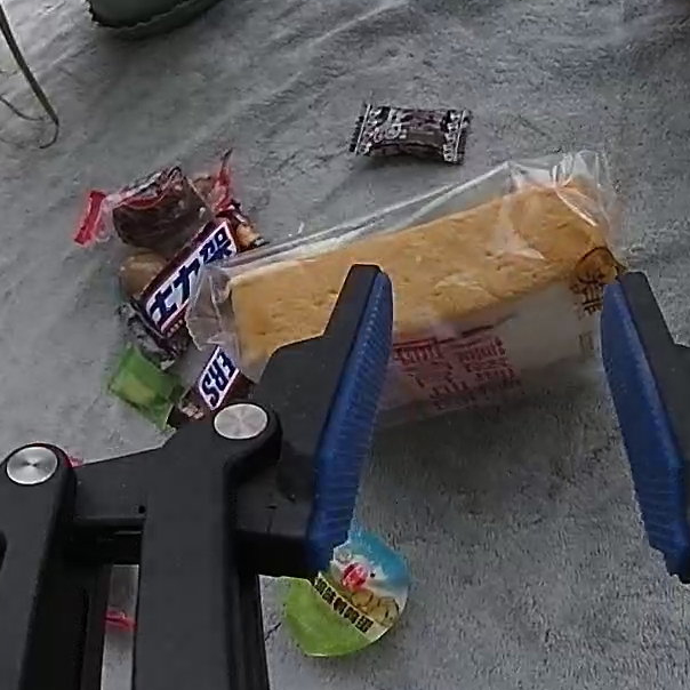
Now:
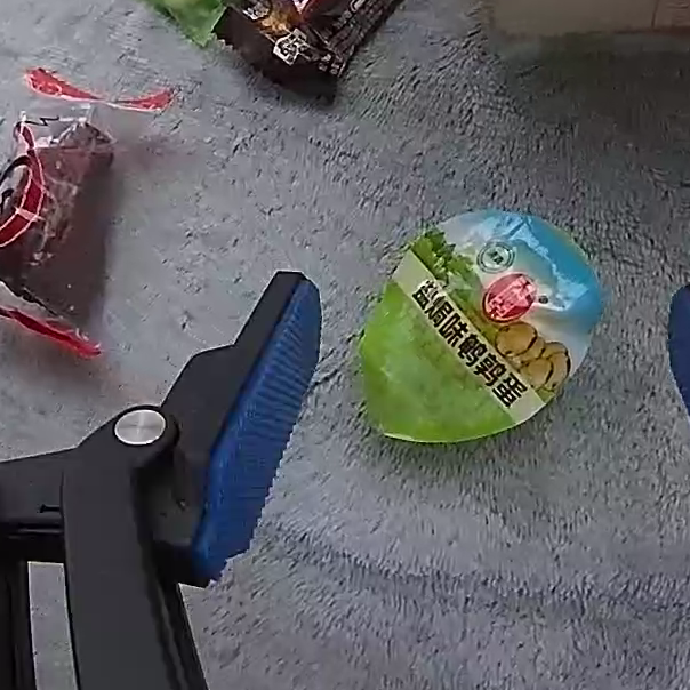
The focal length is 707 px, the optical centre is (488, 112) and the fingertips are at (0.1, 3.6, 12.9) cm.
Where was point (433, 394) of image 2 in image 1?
[326, 631]
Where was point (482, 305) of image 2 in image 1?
[341, 581]
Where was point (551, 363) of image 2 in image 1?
[386, 607]
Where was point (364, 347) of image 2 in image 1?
[288, 610]
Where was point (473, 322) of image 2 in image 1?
[338, 591]
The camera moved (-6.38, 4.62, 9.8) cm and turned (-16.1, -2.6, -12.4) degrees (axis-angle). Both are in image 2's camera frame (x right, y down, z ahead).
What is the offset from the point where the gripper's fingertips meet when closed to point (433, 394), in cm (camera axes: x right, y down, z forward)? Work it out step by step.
Match in image 1: (326, 631)
Lens distortion: too large to triangulate
Depth ≈ 12.5 cm
Right of the camera ≈ -1.0 cm
Down from the camera ≈ 5.3 cm
From the fingertips = (right, down, depth) - fingertips = (-1.0, 5.3, 12.5) - (0.1, 3.6, 12.9) = (-1.1, 1.7, -0.4) cm
Between the fingers? maybe
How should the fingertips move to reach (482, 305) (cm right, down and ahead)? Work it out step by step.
Match in image 1: (341, 581)
Lens distortion: too large to triangulate
Depth ≈ 12.7 cm
Right of the camera = (x - centre x) × depth / focal length = (482 - 488) × 12.7 / 707 = -0.1 cm
Down from the camera = (y - centre y) × depth / focal length = (305 - 112) × 12.7 / 707 = 3.5 cm
From the fingertips = (right, down, depth) - fingertips = (-0.1, 3.5, 12.7) - (0.1, 3.6, 12.9) = (-0.2, -0.1, -0.2) cm
Between the fingers? yes
